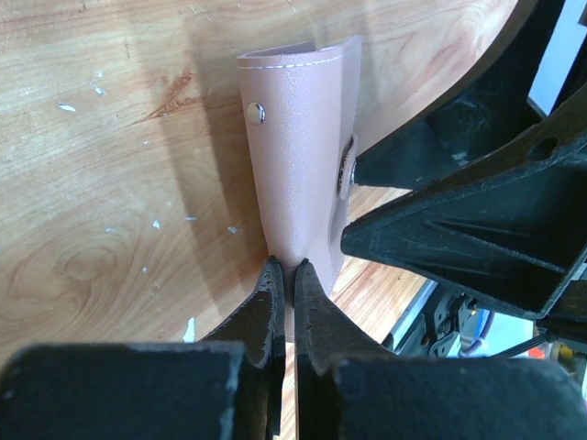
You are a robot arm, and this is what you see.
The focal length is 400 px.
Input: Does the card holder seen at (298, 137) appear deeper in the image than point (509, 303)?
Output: no
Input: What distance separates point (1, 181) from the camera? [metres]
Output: approximately 0.103m
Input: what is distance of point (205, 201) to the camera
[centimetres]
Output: approximately 15.3cm
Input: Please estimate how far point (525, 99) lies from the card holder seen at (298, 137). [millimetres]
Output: approximately 119mm
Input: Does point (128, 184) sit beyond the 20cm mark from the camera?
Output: no
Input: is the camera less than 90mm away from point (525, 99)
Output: no
